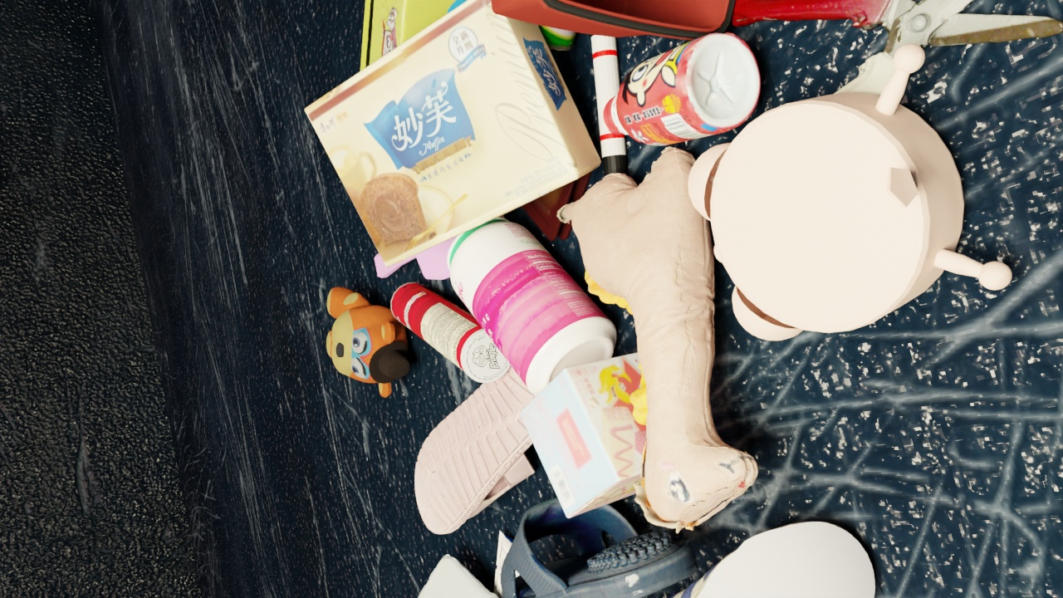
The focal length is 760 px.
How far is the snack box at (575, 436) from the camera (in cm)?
59.3
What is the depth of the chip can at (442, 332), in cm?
79.4
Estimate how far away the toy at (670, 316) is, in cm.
54.9
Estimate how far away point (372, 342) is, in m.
0.910
